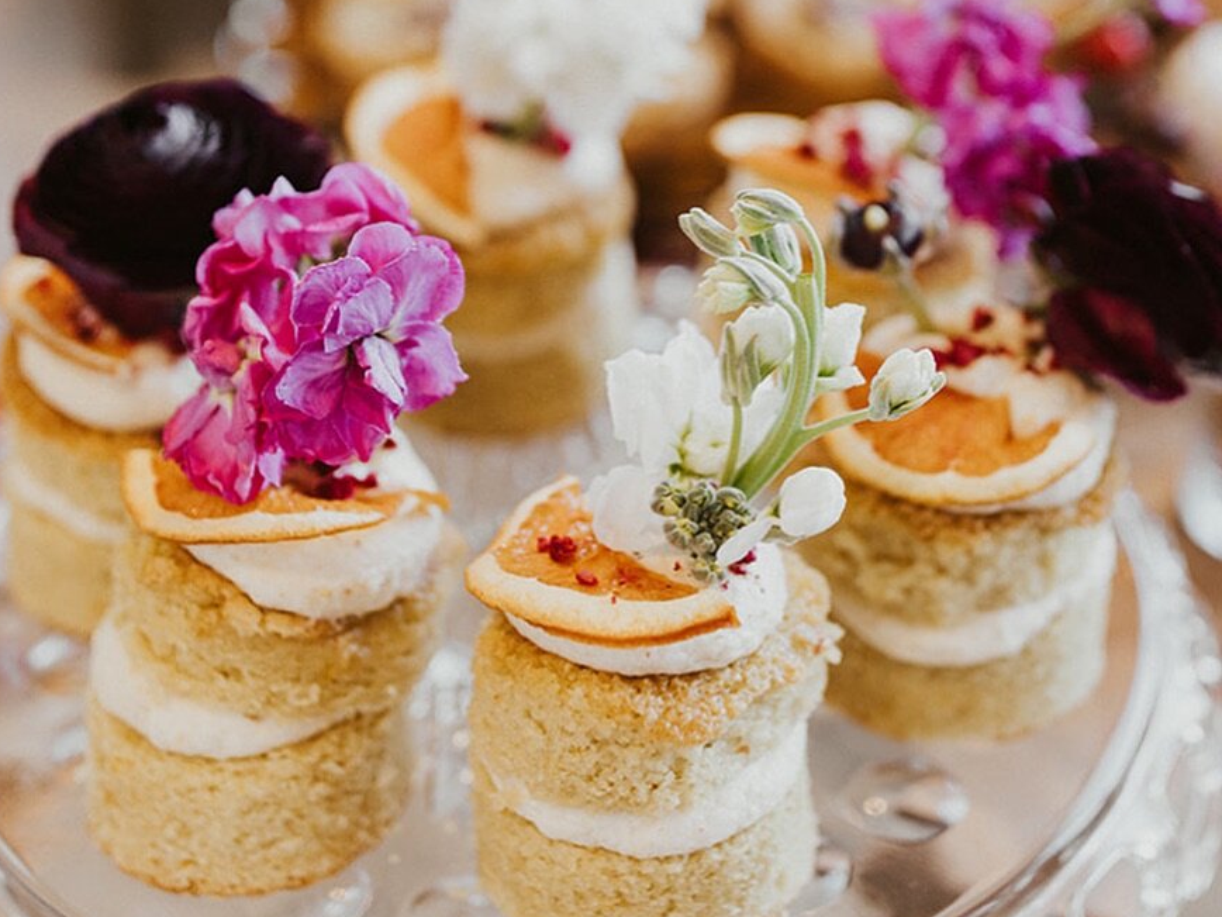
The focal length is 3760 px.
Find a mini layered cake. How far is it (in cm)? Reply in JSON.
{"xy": [672, 628], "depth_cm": 60.4}
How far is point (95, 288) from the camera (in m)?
0.665
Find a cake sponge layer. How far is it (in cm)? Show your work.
Pixel: (641, 714)
Endpoints: (472, 748), (824, 678)
Apparent size = sqrt((824 - 472)**2 + (748 - 678)**2) = 359 px
Actual size ~ 5.9 cm
Depth = focal length * actual size / apparent size = 3760 * 5.9 / 359 = 61.8 cm
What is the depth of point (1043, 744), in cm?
68.8
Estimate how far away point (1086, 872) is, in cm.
65.9
